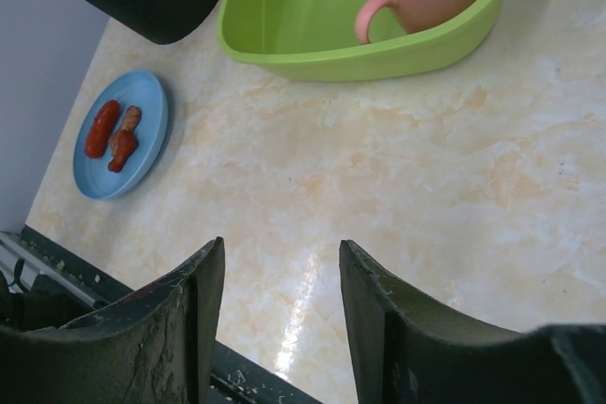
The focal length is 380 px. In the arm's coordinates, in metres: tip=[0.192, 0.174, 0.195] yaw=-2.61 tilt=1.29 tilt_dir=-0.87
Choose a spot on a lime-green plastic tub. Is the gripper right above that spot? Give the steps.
Lime-green plastic tub: at (284, 32)
Spot straight below the gripper: (410, 295)
Error right in the image ≈ -0.105 m
Error up in the image ≈ 0.304 m
Image right, in the arm's axes = (cos(yaw), sin(yaw)) = (cos(-2.61), sin(-2.61)) = (-0.862, -0.507)
Image up, in the arm's axes = (-sin(yaw), cos(yaw)) = (0.507, -0.862)
Move = error right · image right + error up · image up = -0.105 · (-0.862, -0.507) + 0.304 · (0.507, -0.862) = (0.245, -0.209) m
Target = tip + move = (0.192, 0.174) + (0.245, -0.209) = (0.437, -0.035) m
Distance to move = √(0.245² + (-0.209)²) = 0.322 m
Lined up (within 0.02 m)? 0.322 ≥ 0.02, so no
